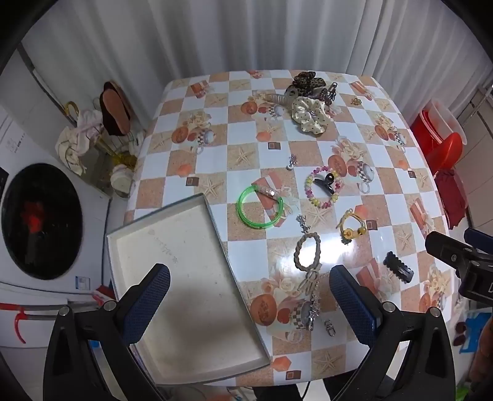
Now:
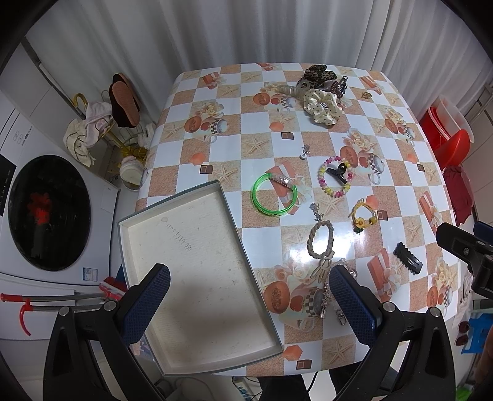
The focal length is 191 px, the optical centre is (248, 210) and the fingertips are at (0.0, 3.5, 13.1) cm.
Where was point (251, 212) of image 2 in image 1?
[237, 225]
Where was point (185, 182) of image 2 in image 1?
[172, 194]
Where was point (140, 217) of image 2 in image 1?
[128, 230]
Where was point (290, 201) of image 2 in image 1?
[276, 213]
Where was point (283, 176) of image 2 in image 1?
[269, 188]
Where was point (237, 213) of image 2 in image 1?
[222, 226]
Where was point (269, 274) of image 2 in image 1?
[255, 287]
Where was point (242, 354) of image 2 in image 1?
[231, 365]
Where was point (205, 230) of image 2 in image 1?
[192, 243]
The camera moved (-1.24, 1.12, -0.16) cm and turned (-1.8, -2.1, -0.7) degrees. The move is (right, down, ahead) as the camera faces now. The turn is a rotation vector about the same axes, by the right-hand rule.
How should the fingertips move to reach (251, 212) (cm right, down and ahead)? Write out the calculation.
Match in image 1: (237, 225)
Lens distortion: small
Corrected for the turn = (237, 225) rotated by (1.8, 2.1, 0.7) degrees = (244, 219)
Parallax in x = 244 - 251 = -7 px, too small to triangulate
Depth by eye ≈ 31.9 cm
Right of the camera = (x - centre x) * depth / focal length = (251 - 248) * 31.9 / 191 = 0.5 cm
Down from the camera = (y - centre y) * depth / focal length = (212 - 210) * 31.9 / 191 = 0.3 cm
From the fingertips = (right, down, depth) - fingertips = (0.5, 0.3, 31.9) - (0.0, 3.5, 13.1) = (0.5, -3.2, 18.8) cm
If I closed now, would that point be between the fingertips? no
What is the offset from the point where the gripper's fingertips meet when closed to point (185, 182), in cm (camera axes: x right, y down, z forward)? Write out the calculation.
Match in image 1: (172, 194)
Lens distortion: small
Corrected for the turn = (172, 194) rotated by (1.8, 2.1, 0.7) degrees = (180, 187)
Parallax in x = 180 - 185 = -5 px, too small to triangulate
Depth by eye ≈ 34.5 cm
Right of the camera ≈ -11.9 cm
Down from the camera ≈ -5.4 cm
From the fingertips = (right, down, depth) - fingertips = (-11.9, -5.4, 34.5) - (0.0, 3.5, 13.1) = (-11.9, -8.9, 21.4) cm
If I closed now, would that point be between the fingertips? no
